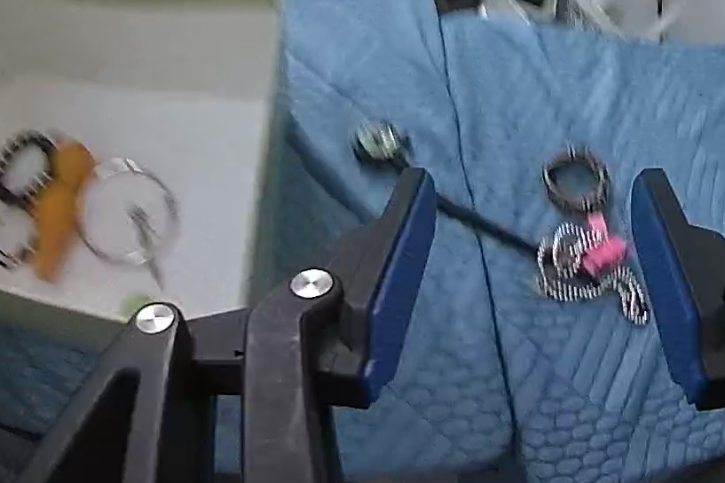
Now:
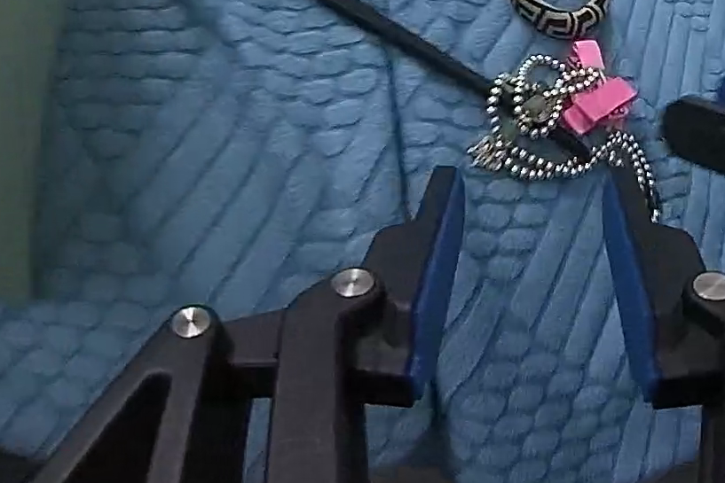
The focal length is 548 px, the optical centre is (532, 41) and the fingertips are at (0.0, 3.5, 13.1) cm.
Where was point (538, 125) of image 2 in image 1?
[567, 268]
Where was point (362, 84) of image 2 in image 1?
[464, 254]
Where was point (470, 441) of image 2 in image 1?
[534, 446]
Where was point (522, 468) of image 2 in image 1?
[565, 462]
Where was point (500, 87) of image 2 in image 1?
[544, 248]
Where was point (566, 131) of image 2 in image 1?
[584, 271]
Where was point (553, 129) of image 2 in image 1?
[576, 271]
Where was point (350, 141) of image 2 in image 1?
[461, 285]
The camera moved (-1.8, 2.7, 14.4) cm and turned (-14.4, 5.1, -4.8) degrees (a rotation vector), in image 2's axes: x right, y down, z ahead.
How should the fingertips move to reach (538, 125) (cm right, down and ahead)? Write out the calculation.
Same point in image 1: (567, 268)
Lens distortion: small
Corrected for the turn = (567, 268) rotated by (14.4, -5.1, 4.8) degrees = (505, 119)
Parallax in x = 505 − 538 = -33 px
Pixels from centre = 505 − 532 = -27 px
Depth = (focal length × move right − pixels from centre × move ahead) / parallax = (548 × (-1.8) − (-27) × 14.4) / (-33) = (-986.4 − (-388.8)) / (-33) = -597.6 / (-33) = 18.1 cm
Right of the camera = (x − centre x) × depth / focal length = (538 − 532) × 18.1 / 548 = 0.2 cm
Down from the camera = (y − centre y) × depth / focal length = (125 − 41) × 18.1 / 548 = 2.8 cm
From the fingertips = (right, down, depth) − fingertips = (0.2, 2.8, 18.1) − (0.0, 3.5, 13.1) = (0.2, -0.7, 5.0) cm
Between the fingers? no
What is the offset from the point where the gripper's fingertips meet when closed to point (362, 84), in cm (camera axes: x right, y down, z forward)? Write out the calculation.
Same point in image 1: (464, 254)
Lens distortion: small
Corrected for the turn = (464, 254) rotated by (14.4, -5.1, 4.8) degrees = (408, 101)
Parallax in x = 408 − 362 = 46 px
Pixels from centre = 408 − 532 = -124 px
Depth = (focal length × move right − pixels from centre × move ahead) / parallax = (548 × (-1.8) − (-124) × 14.4) / 46 = (-986.4 − (-1785.6)) / 46 = 799.2 / 46 = 17.4 cm
Right of the camera ≈ -5.6 cm
Down from the camera ≈ 1.4 cm
From the fingertips = (right, down, depth) − fingertips = (-5.6, 1.4, 17.4) − (0.0, 3.5, 13.1) = (-5.6, -2.1, 4.3) cm
Between the fingers? no
